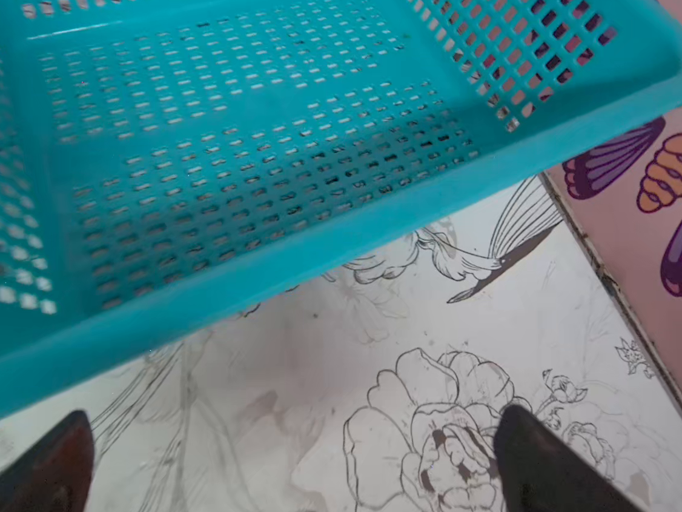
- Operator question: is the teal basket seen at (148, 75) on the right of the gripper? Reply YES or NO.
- NO
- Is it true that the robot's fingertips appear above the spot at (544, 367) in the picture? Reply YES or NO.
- NO
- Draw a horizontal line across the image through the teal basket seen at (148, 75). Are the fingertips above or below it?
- below
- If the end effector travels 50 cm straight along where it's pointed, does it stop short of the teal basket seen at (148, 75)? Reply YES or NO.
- NO
